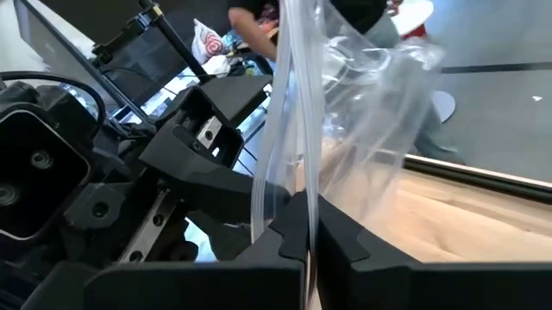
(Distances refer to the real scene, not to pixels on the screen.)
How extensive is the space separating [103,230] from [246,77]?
3.300 feet

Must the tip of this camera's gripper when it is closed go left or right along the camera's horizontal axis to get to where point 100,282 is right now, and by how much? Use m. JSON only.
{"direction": "left", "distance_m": 0.034}

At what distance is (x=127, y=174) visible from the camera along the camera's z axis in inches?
5.37

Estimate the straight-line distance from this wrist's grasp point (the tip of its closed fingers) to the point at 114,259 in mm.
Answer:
93

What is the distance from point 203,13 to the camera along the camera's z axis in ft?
9.339

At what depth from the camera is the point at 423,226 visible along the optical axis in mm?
523

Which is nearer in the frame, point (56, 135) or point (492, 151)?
point (56, 135)

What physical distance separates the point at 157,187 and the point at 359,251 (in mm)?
114

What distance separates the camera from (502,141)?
1.418m

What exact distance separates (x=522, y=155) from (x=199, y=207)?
1675 mm

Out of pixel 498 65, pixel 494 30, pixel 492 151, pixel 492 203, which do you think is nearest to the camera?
pixel 492 203

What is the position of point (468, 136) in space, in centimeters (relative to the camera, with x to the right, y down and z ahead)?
(104.3, -10.7, 154.2)

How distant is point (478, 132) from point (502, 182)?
1261mm

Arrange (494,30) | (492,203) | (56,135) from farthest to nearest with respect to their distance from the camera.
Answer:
(494,30), (492,203), (56,135)

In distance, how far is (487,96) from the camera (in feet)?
5.442

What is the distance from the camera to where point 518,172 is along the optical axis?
126.8 centimetres

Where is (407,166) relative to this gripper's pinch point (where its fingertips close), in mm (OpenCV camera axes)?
(278, 7, 528)

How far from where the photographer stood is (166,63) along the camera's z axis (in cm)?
255.5

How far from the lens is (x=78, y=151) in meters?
0.126

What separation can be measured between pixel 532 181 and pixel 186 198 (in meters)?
0.573

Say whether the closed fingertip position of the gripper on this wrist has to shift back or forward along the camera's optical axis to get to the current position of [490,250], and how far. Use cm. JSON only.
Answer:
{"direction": "forward", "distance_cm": 33.1}

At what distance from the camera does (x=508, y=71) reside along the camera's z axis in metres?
1.716

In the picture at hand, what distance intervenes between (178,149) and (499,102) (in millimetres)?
1971

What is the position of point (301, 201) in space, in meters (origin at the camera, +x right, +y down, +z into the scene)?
(0.007, 0.016, 0.097)

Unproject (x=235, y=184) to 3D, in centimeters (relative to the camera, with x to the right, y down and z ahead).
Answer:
(-2.0, 1.3, 12.2)

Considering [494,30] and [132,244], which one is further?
[494,30]

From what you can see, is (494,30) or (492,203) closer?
(492,203)
